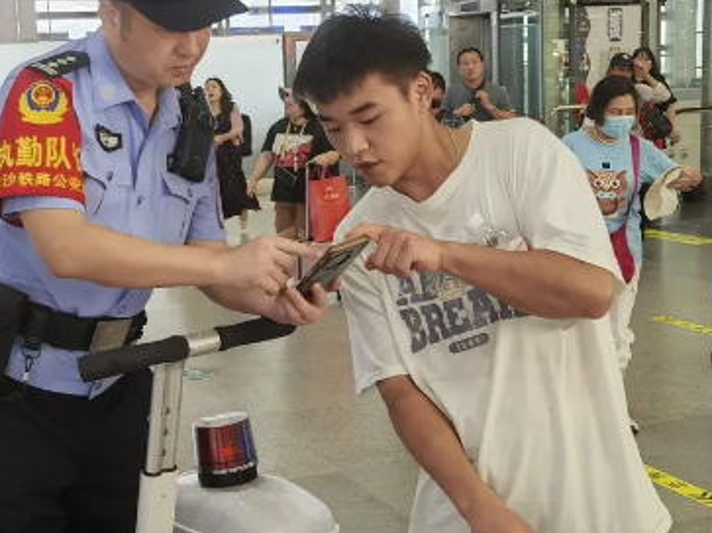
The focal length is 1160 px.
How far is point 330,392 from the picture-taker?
5689mm

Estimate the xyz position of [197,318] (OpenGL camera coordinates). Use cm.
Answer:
(-103, -34, -747)

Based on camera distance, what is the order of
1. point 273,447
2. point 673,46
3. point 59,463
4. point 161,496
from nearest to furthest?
point 161,496 → point 59,463 → point 273,447 → point 673,46

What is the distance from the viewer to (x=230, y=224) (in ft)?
40.8

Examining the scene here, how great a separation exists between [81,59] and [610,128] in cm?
355

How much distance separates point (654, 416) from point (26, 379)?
381 centimetres

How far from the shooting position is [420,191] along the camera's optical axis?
1.73m

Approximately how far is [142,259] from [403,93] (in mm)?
443

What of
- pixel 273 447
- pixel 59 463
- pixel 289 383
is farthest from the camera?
pixel 289 383

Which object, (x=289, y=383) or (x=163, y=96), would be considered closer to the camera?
(x=163, y=96)

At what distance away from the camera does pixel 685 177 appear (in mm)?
5170

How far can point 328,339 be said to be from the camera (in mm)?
6856

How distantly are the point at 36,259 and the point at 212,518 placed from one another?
505 mm

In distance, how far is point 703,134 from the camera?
13.5 metres

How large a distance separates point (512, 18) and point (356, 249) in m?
12.4

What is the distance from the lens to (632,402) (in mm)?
5416

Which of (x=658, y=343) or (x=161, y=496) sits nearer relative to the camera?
(x=161, y=496)

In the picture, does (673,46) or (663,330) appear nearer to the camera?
(663,330)

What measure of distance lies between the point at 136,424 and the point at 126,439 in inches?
1.3

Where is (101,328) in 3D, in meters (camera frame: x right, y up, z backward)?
(-0.42, -0.10, -1.91)

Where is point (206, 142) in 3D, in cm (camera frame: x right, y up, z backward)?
(-26, 22, -201)

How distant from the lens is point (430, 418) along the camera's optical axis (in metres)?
1.74

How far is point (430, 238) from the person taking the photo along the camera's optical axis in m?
1.64
